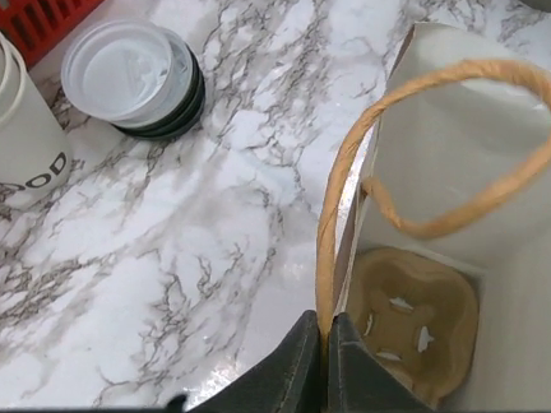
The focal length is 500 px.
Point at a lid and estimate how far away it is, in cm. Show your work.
Pixel: (117, 63)
Edges: (61, 70), (170, 70)
Span in pixels = 170 - 61 = 109 px
True span ≈ 8.7 cm
Depth = focal length · true span / span in pixels = 500 · 8.7 / 109 = 39.9 cm
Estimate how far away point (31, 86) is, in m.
0.338
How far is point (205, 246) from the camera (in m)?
0.418
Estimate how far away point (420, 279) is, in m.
0.363
